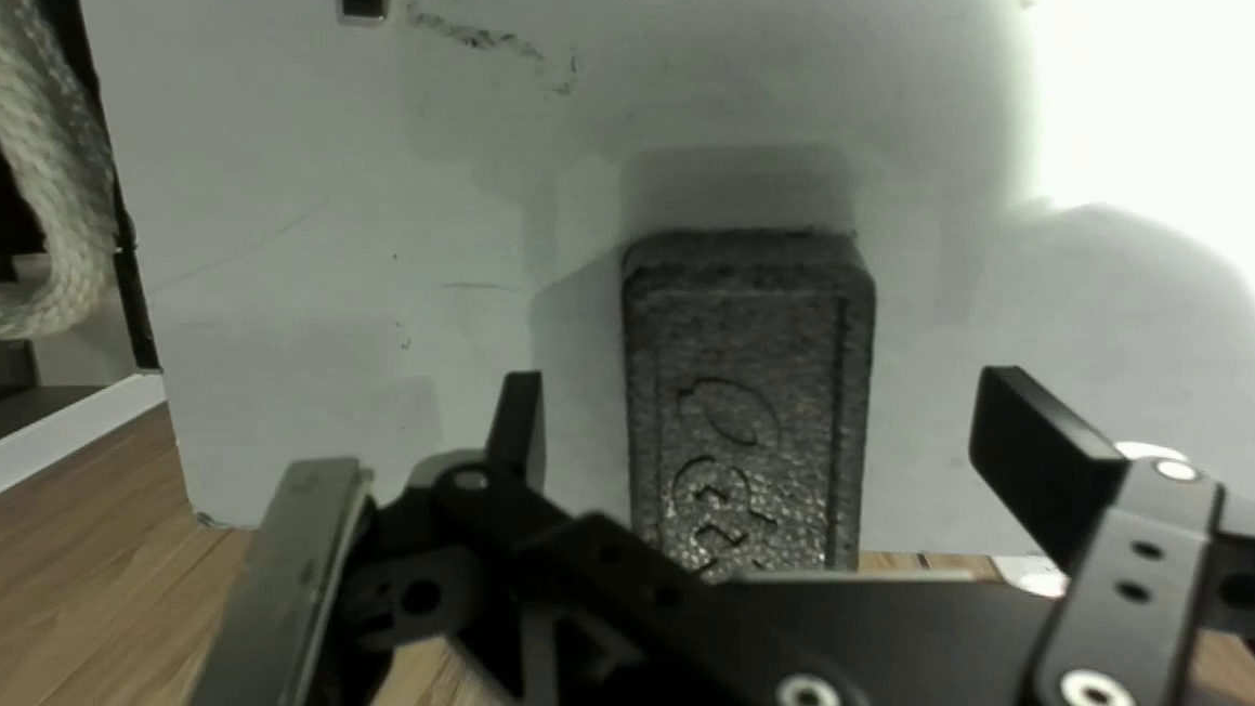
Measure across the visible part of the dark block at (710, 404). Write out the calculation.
Physical size ≈ 5.1 cm
Opposite edges: (626, 404), (867, 404)
Size in pixels = 867 - 626 = 241 px
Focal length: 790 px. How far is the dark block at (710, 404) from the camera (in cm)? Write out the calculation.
Depth = focal length * physical size / size in pixels = 790 * 5.1 / 241 = 16.7 cm
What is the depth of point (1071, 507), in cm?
12.9
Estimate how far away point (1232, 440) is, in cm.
17.6
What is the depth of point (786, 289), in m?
0.160
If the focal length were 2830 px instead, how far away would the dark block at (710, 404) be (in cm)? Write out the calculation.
Depth = focal length * physical size / size in pixels = 2830 * 5.1 / 241 = 59.9 cm
